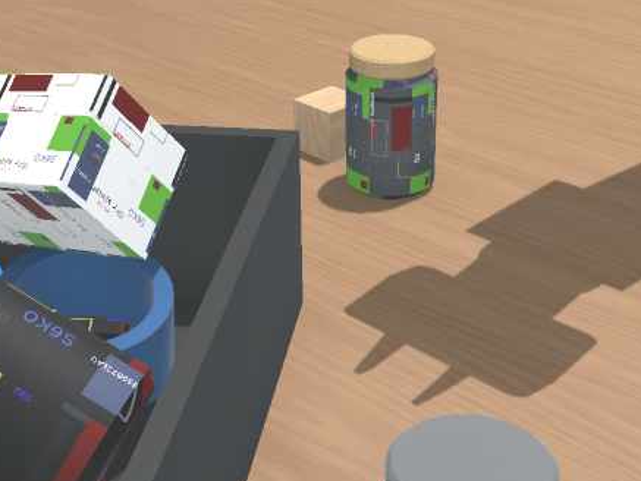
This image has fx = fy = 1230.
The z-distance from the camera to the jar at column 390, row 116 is 887 mm.
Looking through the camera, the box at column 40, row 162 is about 587 mm away.
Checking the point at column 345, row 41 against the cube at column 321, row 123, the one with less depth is the cube at column 321, row 123.
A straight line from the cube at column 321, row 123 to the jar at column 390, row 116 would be 101 mm long.
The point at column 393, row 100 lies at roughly 881 mm from the camera.
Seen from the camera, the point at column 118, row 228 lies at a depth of 611 mm.
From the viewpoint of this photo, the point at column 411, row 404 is 696 mm away.
